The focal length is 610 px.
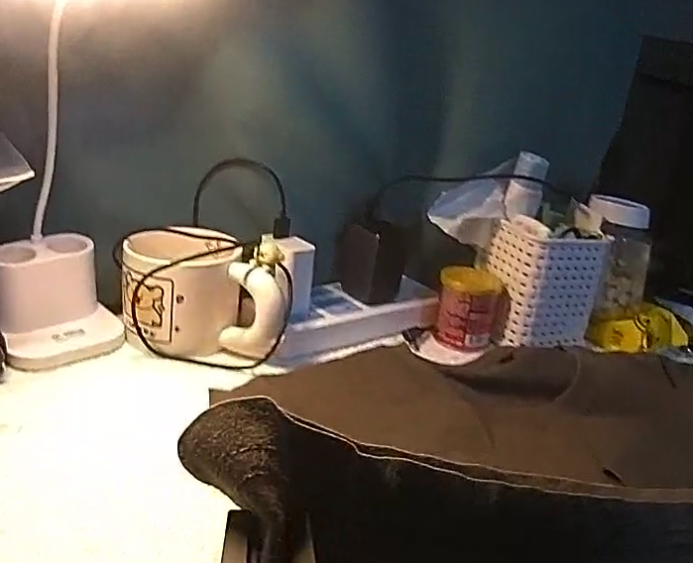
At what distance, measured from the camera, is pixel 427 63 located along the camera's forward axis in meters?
0.49

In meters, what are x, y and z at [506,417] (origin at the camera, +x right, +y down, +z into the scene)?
(0.120, 0.098, 0.437)

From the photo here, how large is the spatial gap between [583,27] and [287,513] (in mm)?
515

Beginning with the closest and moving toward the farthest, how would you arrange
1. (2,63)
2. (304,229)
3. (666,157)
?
(2,63), (304,229), (666,157)

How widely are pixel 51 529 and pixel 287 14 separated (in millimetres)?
391

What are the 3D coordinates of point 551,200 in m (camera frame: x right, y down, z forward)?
(0.203, -0.084, 0.581)

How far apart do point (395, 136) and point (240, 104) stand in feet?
0.44

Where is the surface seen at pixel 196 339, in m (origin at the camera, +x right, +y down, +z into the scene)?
(-0.116, 0.044, 0.466)

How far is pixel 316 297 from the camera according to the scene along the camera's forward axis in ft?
1.80

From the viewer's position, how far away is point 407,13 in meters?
0.46

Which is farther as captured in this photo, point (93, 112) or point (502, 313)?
point (502, 313)

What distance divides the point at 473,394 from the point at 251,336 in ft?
0.58

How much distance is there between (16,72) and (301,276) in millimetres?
279

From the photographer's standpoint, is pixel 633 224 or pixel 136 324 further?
pixel 633 224

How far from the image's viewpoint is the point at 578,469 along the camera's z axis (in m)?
0.39

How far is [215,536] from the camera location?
0.969ft

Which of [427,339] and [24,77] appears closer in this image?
[24,77]

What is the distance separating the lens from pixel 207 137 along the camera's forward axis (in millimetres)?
487

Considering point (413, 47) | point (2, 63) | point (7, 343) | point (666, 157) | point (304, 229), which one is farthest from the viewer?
point (666, 157)

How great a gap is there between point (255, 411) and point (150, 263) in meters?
0.34

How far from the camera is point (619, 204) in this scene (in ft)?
1.83

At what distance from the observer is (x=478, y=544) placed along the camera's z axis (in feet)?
0.47

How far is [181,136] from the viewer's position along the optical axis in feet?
1.58
